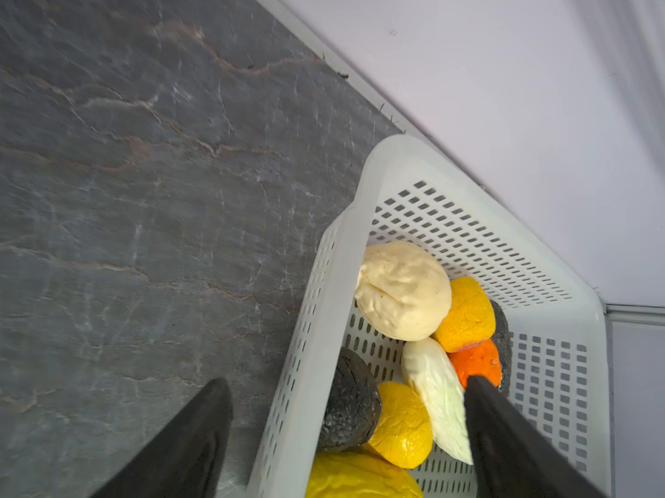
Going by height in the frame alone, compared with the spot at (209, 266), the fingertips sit lower.
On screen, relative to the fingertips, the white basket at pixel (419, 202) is higher.
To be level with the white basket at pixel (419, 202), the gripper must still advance 144 millimetres.
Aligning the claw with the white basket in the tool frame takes 59 millimetres right and 1 millimetre up.
